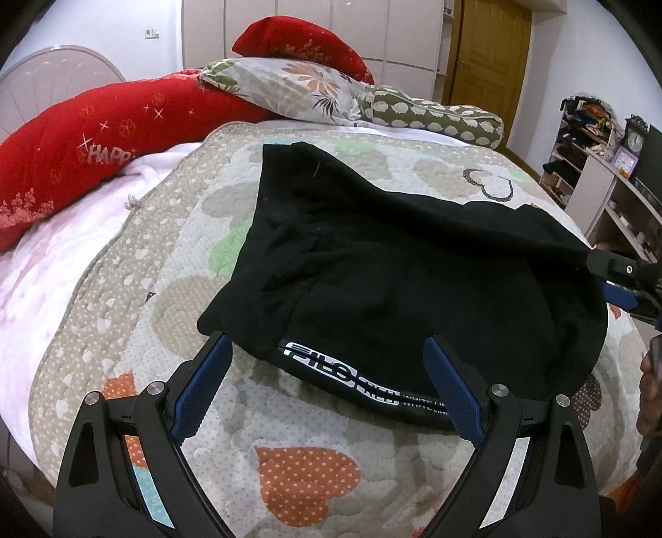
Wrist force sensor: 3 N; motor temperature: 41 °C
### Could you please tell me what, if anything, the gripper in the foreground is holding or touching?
The gripper in the foreground doesn't appear to be holding anything, though its open jaws are close to a black garment.

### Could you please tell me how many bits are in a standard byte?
Eight bits

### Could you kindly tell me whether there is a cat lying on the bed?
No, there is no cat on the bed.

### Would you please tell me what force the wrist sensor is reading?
The wrist force sensor is reading 3 N.

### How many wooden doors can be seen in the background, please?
One wooden door

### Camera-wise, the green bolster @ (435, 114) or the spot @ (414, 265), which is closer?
the spot @ (414, 265)

